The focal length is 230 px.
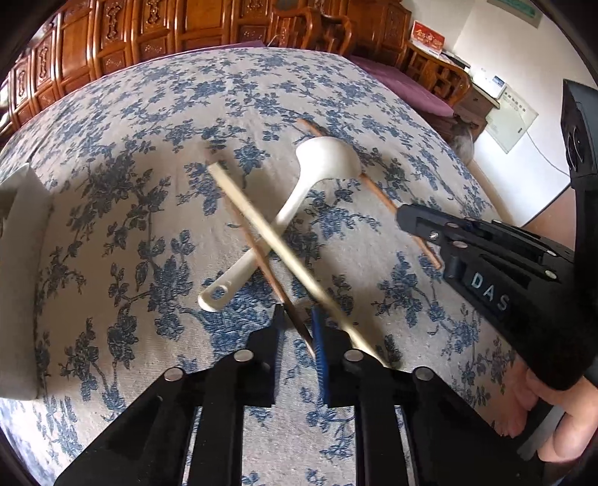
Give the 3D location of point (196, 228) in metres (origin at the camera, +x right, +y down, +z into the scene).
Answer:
(-0.070, -0.018, 0.146)

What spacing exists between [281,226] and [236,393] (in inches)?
4.45

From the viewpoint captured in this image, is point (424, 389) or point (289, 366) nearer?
point (424, 389)

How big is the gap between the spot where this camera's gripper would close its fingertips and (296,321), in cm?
0.5

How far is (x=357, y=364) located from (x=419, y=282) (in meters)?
0.117

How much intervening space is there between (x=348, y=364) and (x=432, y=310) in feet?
0.378

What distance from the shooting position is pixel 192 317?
120 millimetres

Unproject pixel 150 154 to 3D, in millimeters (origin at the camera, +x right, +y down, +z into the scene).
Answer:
(-142, -95, 171)

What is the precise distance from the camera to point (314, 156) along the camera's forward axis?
6.10 inches

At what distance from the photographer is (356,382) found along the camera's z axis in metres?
0.067

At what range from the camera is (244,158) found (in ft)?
0.605

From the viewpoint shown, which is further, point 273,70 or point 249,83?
point 273,70

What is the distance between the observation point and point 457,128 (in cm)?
106.0

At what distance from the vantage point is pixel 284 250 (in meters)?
0.141

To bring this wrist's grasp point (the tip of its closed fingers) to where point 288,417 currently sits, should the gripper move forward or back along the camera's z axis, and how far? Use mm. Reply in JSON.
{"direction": "back", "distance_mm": 26}

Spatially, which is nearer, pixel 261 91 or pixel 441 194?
pixel 441 194

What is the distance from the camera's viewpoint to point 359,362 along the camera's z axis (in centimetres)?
7.1

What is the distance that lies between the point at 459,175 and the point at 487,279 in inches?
10.92

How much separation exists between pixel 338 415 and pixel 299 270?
3.63 inches

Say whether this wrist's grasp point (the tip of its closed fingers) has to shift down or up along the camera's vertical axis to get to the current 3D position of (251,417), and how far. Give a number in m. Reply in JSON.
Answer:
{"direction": "down", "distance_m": 0.054}

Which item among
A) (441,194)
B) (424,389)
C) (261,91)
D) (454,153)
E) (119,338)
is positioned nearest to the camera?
(424,389)

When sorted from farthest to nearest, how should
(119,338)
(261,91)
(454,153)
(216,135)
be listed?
(454,153)
(261,91)
(216,135)
(119,338)

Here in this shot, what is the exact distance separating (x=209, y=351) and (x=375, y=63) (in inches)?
52.20

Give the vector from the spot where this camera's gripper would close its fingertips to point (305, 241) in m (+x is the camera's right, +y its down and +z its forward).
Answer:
(0.005, -0.043, 0.026)

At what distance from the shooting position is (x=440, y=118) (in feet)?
2.496

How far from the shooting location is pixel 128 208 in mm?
143

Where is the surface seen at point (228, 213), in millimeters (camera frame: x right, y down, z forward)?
(-50, -29, 156)
